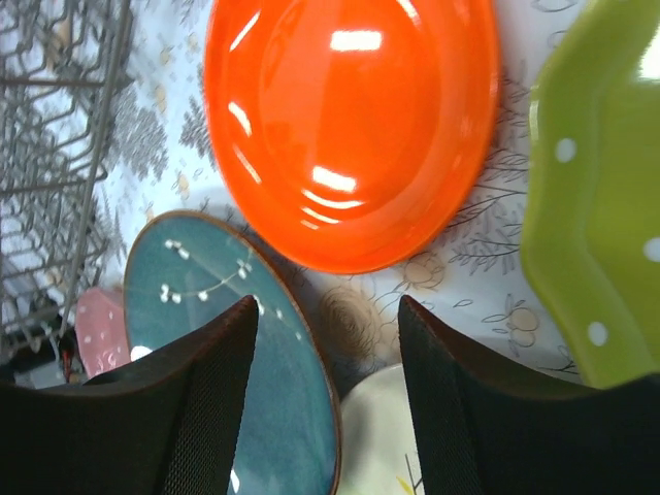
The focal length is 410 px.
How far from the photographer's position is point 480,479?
0.229ft

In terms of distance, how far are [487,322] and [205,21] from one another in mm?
213

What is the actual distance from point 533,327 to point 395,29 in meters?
0.123

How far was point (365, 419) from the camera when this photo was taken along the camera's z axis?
215 millimetres

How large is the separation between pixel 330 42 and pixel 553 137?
0.100m

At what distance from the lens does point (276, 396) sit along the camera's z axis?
0.250 meters

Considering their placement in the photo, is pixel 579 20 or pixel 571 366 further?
pixel 571 366

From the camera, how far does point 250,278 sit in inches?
9.18

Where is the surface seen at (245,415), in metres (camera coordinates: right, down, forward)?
(-0.058, 0.112, 0.278)

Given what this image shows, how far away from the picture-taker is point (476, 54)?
0.415 ft

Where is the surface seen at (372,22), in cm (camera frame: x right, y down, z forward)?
(1.6, -8.9, 15.5)

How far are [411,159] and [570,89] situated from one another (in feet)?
0.192

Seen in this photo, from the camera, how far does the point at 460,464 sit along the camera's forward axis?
3.00 inches

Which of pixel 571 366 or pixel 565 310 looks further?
pixel 571 366

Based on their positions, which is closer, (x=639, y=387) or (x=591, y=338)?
(x=639, y=387)

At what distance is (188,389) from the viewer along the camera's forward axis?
7.8 cm

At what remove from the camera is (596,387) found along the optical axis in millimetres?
123
